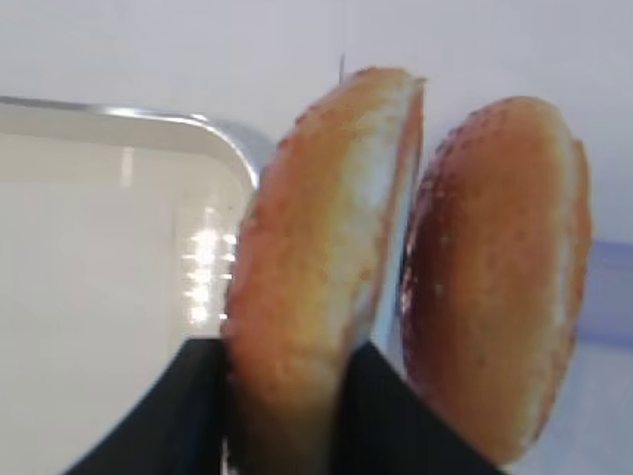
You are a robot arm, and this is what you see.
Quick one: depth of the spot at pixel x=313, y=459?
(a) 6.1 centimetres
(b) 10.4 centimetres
b
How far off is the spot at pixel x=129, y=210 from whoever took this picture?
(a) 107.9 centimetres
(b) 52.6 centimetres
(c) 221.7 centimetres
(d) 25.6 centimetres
d
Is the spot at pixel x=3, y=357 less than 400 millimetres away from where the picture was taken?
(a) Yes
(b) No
a
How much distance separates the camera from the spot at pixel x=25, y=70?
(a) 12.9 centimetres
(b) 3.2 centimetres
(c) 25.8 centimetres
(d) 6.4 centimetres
c
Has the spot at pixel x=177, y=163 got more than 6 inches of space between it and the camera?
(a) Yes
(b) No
a
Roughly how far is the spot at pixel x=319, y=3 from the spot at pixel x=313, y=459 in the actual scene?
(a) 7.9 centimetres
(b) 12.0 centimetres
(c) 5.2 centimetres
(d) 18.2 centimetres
d
